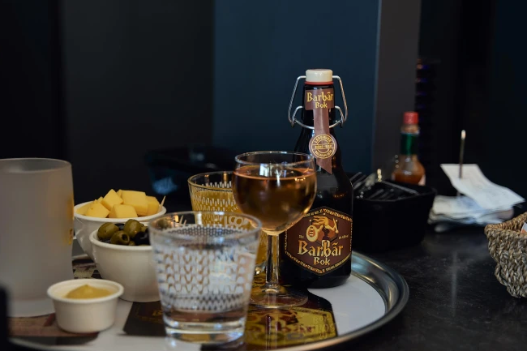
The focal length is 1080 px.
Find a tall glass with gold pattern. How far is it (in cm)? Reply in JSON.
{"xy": [220, 201], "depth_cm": 108.2}
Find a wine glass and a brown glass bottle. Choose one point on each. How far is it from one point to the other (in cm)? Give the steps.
Wine glass: pixel (274, 208), depth ≈ 99.9 cm
Brown glass bottle: pixel (330, 204), depth ≈ 107.4 cm
Offset in the image plane ≈ 6.1 cm
Depth offset = 107.4 − 99.9 = 7.5 cm
Straight-line distance = √(offset in the image plane² + depth offset²) = √(6.1² + 7.5²) = 9.7 cm
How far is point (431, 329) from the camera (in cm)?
99.3
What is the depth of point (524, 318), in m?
1.033
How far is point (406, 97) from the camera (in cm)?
161.5
